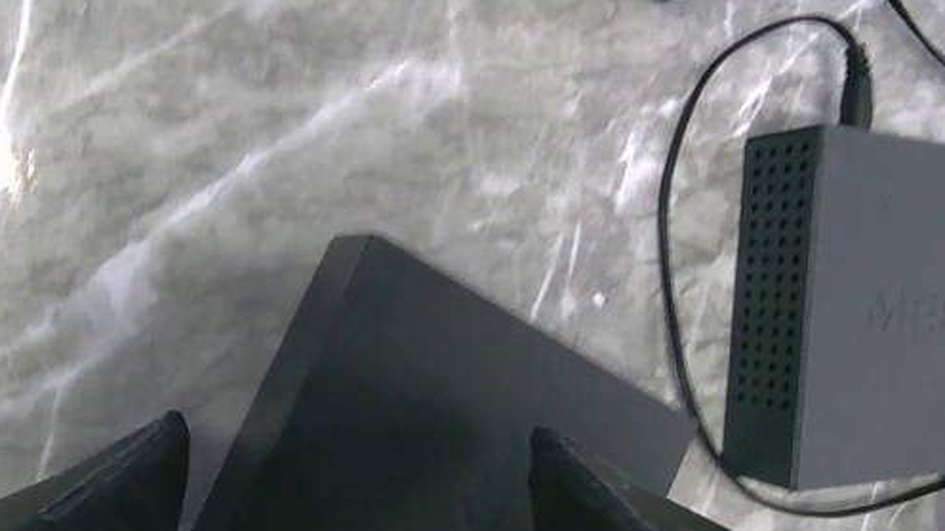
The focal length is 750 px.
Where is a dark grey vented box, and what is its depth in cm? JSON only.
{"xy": [865, 318], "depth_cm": 20.7}
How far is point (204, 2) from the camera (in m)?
0.152
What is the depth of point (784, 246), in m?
0.204
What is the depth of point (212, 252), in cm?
15.8
